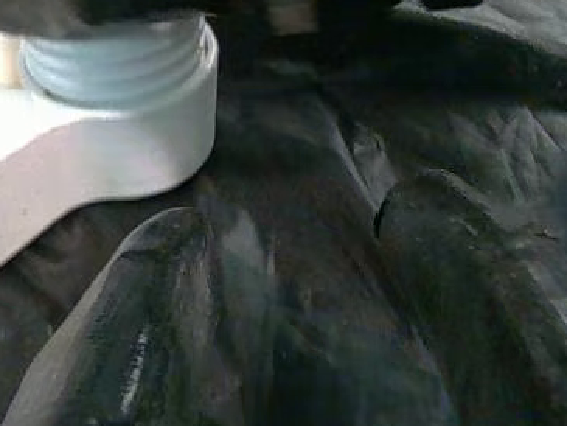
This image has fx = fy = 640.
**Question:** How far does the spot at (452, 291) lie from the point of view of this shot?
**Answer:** The spot at (452, 291) lies at roughly 0.080 m from the camera.

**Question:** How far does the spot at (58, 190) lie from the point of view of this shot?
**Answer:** The spot at (58, 190) lies at roughly 0.134 m from the camera.

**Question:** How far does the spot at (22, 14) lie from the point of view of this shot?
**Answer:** The spot at (22, 14) lies at roughly 0.112 m from the camera.

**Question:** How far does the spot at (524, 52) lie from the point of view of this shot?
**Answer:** The spot at (524, 52) lies at roughly 0.184 m from the camera.

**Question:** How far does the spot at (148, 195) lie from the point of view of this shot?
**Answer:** The spot at (148, 195) lies at roughly 0.147 m from the camera.

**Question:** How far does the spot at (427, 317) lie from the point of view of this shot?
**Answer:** The spot at (427, 317) lies at roughly 0.091 m from the camera.

